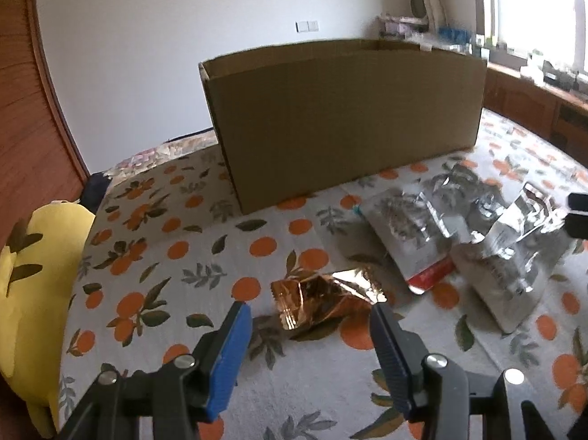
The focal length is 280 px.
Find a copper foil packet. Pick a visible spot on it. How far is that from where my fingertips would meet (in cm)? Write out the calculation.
Where the fingertips would meet: pixel (311, 309), depth ≈ 13.1 cm
Copper foil packet: pixel (307, 301), depth ≈ 14.9 cm
Ahead = object depth - fingertip depth = 14.9 - 13.1 = 1.8 cm
Right of the fingertips ≈ -0.2 cm
Down from the fingertips ≈ 0.0 cm
Straight-line distance = sqrt(ahead^2 + right^2 + down^2) = sqrt(1.8^2 + (-0.2)^2 + 0.0^2) = 1.8 cm
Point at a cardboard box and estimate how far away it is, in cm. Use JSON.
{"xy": [307, 117], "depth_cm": 19.9}
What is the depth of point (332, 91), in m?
0.19
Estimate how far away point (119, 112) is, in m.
1.44
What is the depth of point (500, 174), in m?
0.26
